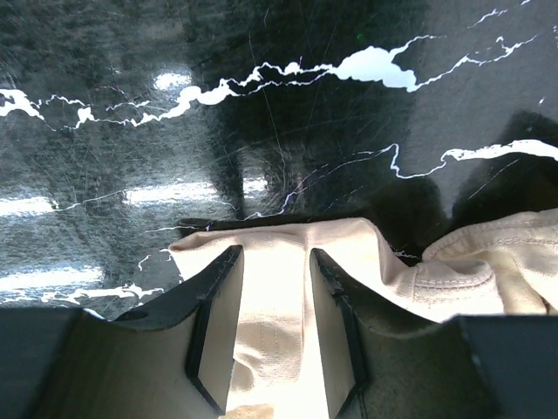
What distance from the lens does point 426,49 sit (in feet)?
0.350

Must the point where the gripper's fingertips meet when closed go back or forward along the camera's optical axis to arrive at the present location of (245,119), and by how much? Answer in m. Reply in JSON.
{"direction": "back", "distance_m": 0.031}

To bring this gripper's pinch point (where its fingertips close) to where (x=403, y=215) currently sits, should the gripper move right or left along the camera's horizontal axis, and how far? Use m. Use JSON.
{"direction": "right", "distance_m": 0.057}

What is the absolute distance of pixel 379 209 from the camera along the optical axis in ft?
0.492

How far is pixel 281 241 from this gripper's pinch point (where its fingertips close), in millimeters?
7

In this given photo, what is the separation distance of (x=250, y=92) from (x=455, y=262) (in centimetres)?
10.7

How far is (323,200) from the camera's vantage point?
144mm

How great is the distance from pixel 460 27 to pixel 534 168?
7.3cm

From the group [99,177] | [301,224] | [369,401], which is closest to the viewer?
[369,401]

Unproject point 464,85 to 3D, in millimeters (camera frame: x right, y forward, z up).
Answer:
(63, 115, 43)

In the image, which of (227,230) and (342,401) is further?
(227,230)

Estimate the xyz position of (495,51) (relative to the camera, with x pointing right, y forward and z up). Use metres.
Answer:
(0.069, 0.108, 0.052)

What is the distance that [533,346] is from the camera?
0.104 feet

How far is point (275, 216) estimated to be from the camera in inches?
5.87

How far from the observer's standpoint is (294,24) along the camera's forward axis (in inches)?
3.93

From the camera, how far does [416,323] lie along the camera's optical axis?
0.070 metres

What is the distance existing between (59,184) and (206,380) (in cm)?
10.1

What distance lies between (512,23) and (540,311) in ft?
0.423

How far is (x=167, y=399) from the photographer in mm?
61

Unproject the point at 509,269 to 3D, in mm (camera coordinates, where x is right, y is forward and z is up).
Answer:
(102, 149, -25)

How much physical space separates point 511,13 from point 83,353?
0.441 ft

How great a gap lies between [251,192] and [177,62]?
0.183ft

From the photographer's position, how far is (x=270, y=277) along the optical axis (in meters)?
0.163

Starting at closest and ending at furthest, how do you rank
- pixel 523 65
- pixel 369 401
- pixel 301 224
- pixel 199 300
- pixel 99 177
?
pixel 369 401 < pixel 199 300 < pixel 523 65 < pixel 99 177 < pixel 301 224

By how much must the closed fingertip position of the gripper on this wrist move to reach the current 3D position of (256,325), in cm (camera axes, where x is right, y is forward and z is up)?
(-1.0, 2.9, -4.0)

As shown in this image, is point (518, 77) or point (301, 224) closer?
point (518, 77)
